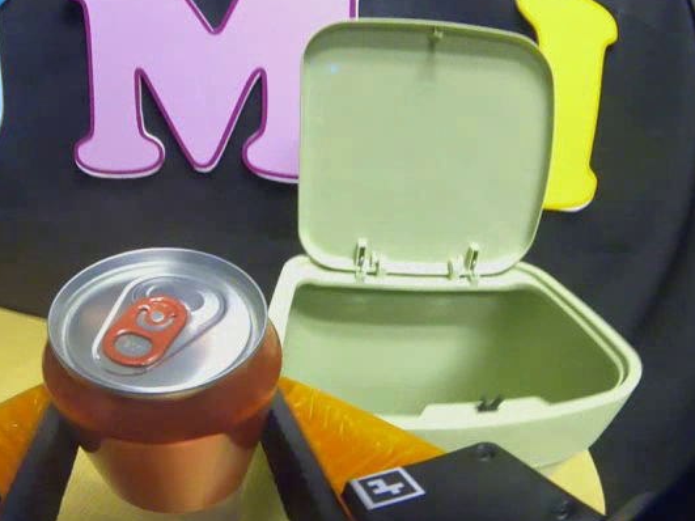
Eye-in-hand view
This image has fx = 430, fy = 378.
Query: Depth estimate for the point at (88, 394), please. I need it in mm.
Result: 80 mm
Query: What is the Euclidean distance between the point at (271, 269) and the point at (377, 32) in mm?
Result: 352 mm
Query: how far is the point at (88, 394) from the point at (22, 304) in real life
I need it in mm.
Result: 733 mm
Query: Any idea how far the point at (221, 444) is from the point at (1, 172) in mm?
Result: 548 mm
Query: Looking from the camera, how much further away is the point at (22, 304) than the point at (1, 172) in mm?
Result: 193 mm
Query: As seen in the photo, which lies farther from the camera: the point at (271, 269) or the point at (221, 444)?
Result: the point at (271, 269)
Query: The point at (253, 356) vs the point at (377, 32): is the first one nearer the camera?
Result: yep
